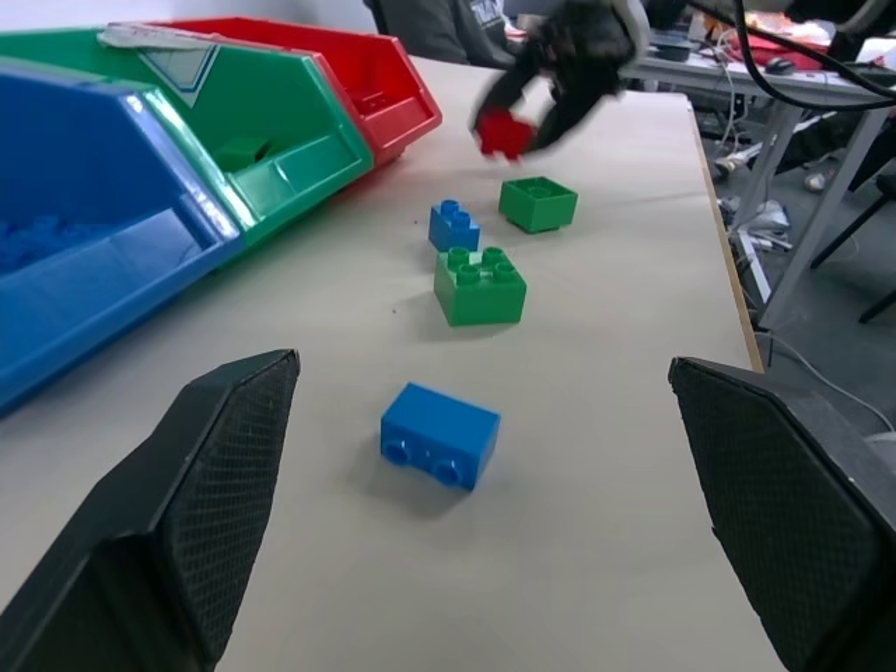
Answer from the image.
If the blue bin at x=66, y=287 were knocked straight sideways toward the farther of the photo's left and right edges, which edge would it head for, left or right?
Right.
Pulling the blue bin at x=66, y=287 toward the side edge of the photo it's farthest from: right or left?
Right.
